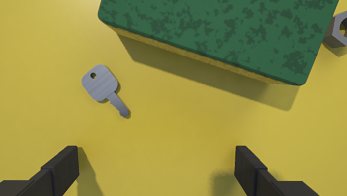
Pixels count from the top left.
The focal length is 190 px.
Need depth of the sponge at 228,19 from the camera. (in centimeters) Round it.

9 cm

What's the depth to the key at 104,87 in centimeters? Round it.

13 cm

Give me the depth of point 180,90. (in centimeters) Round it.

13 cm

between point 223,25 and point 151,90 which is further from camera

point 151,90

